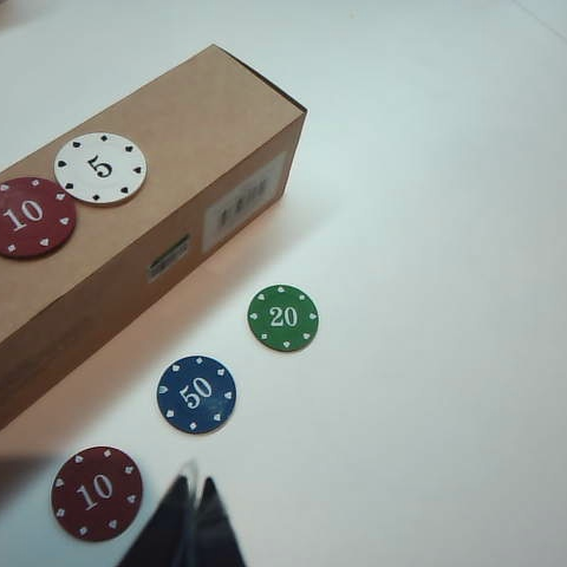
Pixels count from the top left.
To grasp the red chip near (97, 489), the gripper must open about 0.04 m.
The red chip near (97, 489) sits 0.23 m from the camera.
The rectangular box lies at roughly 0.25 m from the camera.
